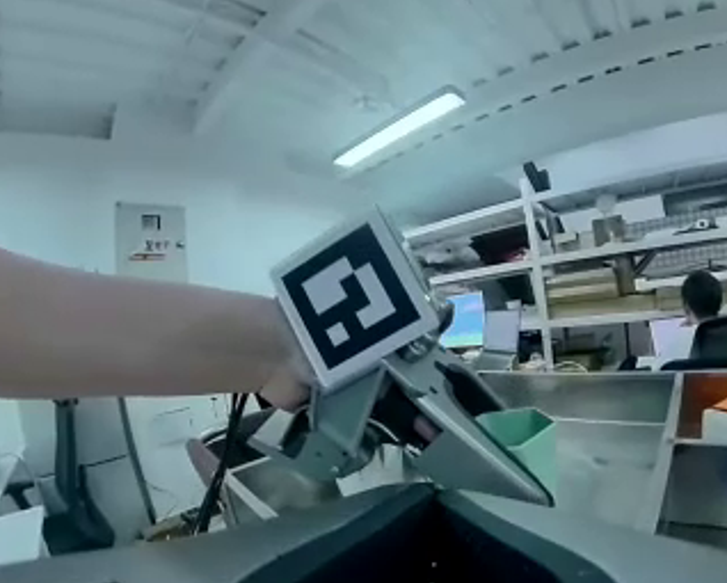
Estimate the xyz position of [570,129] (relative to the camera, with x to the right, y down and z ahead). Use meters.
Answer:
(1.653, -1.393, 2.399)

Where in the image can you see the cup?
[522,437]

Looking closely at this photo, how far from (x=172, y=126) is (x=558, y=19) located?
8.907 feet

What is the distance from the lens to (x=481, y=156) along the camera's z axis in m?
2.987

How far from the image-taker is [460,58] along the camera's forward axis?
82.65 inches

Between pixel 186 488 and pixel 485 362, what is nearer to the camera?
pixel 485 362

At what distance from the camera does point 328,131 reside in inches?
119.77

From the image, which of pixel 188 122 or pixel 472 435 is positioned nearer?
pixel 472 435

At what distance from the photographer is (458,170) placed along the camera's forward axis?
3.177 m

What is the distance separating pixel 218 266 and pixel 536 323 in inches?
88.93

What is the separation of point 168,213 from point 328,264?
2.574 meters

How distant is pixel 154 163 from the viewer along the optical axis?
2.263 metres

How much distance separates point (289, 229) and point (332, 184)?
82.8cm

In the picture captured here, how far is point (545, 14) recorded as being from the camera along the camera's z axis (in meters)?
1.607

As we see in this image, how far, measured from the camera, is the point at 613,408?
0.398 m

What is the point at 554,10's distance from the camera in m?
1.554

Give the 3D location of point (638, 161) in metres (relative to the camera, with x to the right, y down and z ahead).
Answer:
(3.375, -1.740, 3.364)

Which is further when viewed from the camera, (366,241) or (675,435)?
(675,435)
